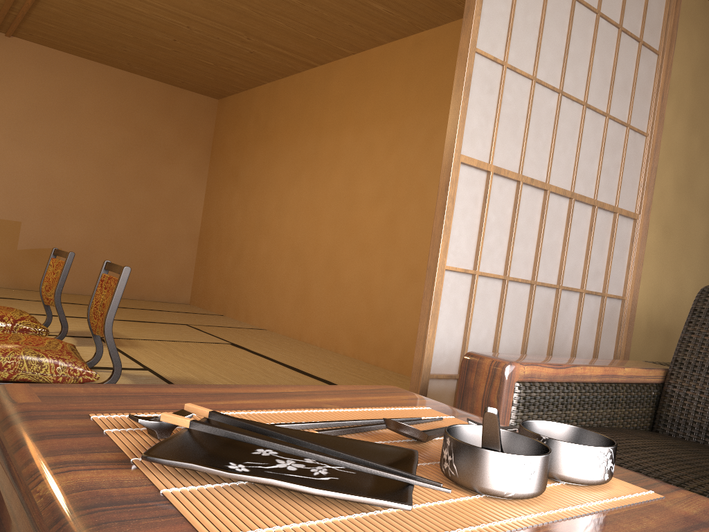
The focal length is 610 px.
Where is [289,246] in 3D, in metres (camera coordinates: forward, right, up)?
(5.73, -0.61, 0.29)

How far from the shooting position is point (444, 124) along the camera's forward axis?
14.0 feet

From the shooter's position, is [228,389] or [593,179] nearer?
[228,389]

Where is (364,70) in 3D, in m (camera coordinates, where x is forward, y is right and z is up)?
(5.08, 0.08, 1.72)

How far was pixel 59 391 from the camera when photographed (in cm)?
59

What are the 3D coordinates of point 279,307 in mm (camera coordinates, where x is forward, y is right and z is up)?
(5752, -704, -271)

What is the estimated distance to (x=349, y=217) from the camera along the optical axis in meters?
5.03

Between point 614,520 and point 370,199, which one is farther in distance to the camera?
point 370,199

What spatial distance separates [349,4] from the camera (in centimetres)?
427

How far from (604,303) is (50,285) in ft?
10.4

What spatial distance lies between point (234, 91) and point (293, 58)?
5.36 ft

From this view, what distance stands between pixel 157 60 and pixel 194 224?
6.40 ft

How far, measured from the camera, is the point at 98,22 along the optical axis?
211 inches

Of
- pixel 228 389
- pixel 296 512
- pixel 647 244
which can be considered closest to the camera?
pixel 296 512

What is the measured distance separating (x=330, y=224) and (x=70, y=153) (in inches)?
126

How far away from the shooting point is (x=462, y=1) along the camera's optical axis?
13.0ft

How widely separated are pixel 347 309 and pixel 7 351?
2808 mm

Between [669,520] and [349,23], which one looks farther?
[349,23]

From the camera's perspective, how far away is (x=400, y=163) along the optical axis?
4.59 metres

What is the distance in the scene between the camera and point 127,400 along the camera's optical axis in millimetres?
595

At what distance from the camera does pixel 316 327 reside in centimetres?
524

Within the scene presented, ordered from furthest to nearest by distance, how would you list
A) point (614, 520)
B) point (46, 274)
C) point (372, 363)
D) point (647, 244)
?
point (372, 363) > point (46, 274) > point (647, 244) > point (614, 520)

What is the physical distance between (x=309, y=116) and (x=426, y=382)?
14.7 ft
